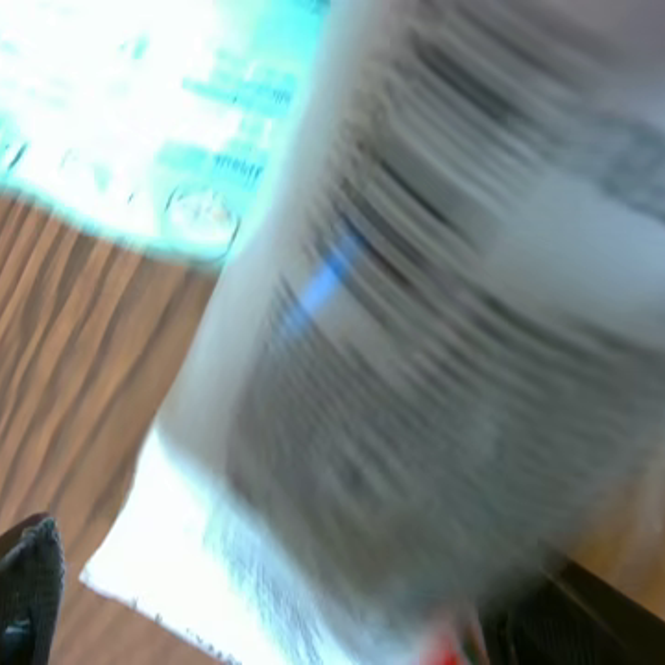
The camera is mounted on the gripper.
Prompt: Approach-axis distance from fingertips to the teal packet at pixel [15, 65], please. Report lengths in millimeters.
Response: ~32 millimeters.

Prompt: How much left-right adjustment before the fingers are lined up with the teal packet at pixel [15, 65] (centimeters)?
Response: 4.0 centimeters left.

